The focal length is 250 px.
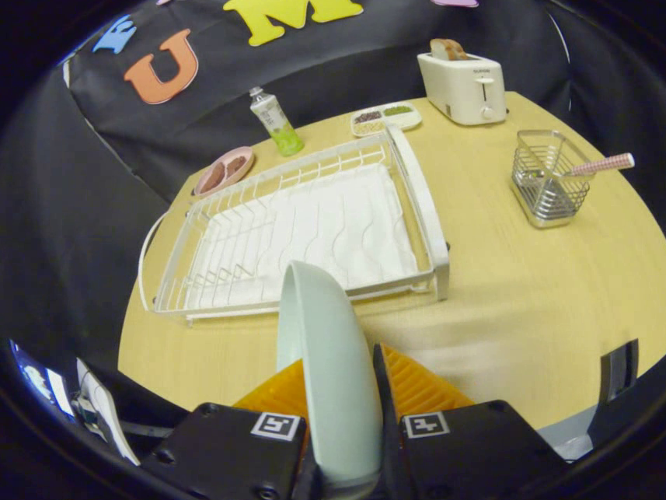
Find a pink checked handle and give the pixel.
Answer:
(598, 166)

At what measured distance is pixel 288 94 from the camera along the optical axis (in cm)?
60.7

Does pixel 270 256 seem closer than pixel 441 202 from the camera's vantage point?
No

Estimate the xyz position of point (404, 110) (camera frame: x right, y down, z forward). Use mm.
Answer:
(159, -377, 484)

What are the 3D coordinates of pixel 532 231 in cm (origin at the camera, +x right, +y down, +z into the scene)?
(23.9, -2.7, 23.0)

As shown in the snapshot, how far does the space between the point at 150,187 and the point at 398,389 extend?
116.0 cm

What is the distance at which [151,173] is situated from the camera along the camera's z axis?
80.2 centimetres

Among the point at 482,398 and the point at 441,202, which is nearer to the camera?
the point at 482,398

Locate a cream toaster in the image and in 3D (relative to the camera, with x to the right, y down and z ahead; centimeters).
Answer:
(464, 85), at (22.5, -34.3, 30.3)

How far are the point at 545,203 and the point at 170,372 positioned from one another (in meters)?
0.62

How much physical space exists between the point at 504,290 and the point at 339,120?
62.5cm

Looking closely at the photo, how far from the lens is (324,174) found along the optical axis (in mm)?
433

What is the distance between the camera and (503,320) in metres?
0.19

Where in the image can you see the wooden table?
[519,306]

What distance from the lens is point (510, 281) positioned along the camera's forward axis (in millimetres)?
210

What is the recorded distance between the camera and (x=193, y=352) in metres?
0.31

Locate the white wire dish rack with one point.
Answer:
[309, 229]

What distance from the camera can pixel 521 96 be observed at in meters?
0.44

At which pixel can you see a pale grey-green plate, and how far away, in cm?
[326,353], 8.7 cm

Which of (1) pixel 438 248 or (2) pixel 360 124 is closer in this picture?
(1) pixel 438 248

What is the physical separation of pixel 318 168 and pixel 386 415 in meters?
0.44

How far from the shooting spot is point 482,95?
0.30 m

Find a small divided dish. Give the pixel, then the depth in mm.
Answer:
(385,118), 489 mm
